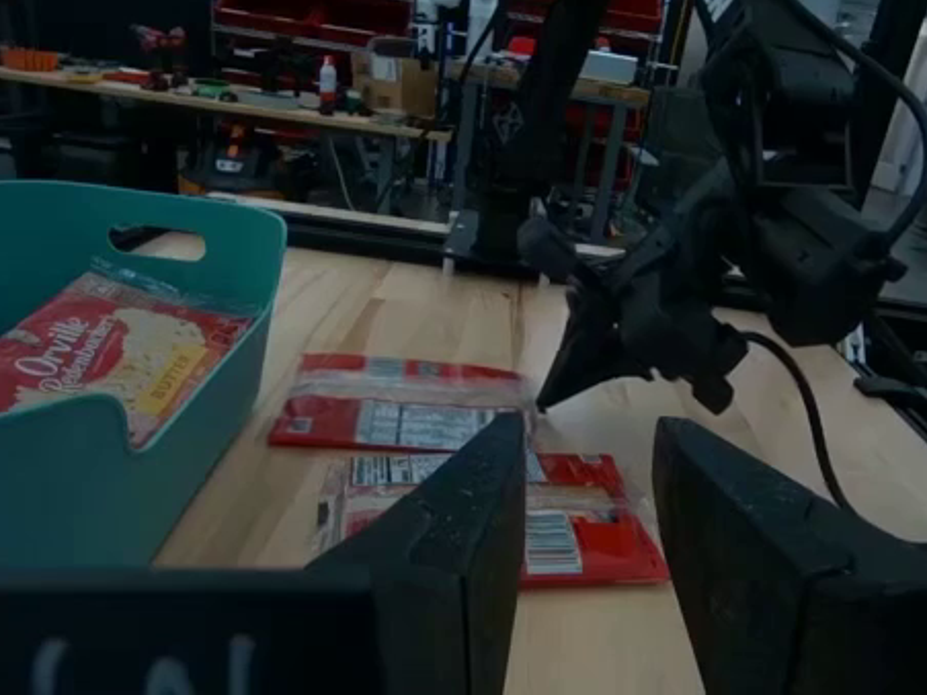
sideways and vertical correction to aim the gripper at the teal tub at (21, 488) (cm)? Answer in a sentence.
Go 18.0 cm left and 6.6 cm down.
What translation, sideways and vertical only, points the jaws at the barcode at (554, 558) (cm)? Answer in a sentence.
The offset is 0.3 cm left and 16.6 cm down.
Compute the distance along the gripper's forward axis from the finger tips to the barcode at (554, 558). Report lengths in cm. Tell me briefly.
17.9 cm from the fingertips.
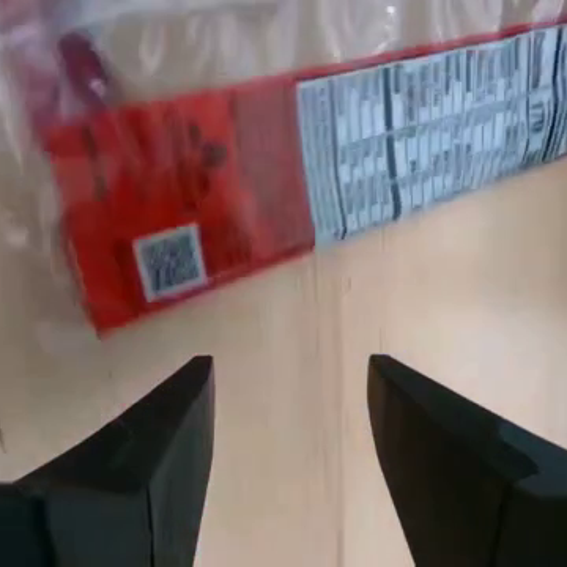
sideways and vertical correction to aim the gripper at the barcode at (169, 252) (cm)? Answer in a sentence.
Go 2.6 cm left and 2.6 cm up.
